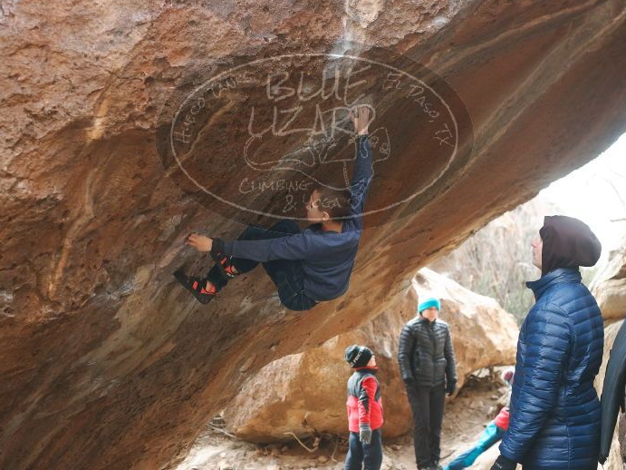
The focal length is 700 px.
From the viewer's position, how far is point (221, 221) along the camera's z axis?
3.25 meters

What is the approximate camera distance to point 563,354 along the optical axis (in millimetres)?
2760

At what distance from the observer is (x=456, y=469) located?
5584 mm

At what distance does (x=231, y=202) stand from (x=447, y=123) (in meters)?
1.23

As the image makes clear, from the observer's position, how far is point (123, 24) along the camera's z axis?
2385mm

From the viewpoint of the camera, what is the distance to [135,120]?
247cm

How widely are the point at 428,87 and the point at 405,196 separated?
87 centimetres

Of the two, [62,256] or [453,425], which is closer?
[62,256]

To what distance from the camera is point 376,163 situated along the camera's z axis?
11.7 feet

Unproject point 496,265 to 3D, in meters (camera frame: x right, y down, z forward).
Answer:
(3.75, 0.62, 14.19)

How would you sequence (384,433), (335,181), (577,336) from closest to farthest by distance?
(577,336) < (335,181) < (384,433)

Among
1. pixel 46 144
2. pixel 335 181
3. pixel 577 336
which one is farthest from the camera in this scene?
pixel 335 181

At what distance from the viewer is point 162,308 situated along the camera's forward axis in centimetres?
348

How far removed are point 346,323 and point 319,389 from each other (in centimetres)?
169

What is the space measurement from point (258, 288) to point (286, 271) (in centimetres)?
81

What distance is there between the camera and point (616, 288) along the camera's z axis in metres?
5.57

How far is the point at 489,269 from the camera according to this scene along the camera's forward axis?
1388cm

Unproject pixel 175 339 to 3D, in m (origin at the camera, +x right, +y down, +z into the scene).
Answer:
(-0.75, 0.57, 3.79)

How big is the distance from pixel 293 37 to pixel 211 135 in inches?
19.7

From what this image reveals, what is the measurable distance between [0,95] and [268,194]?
1354 millimetres

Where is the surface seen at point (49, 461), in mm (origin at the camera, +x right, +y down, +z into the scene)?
(-1412, 1211, 3739)

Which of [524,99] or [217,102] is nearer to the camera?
[217,102]

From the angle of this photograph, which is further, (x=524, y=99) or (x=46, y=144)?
(x=524, y=99)
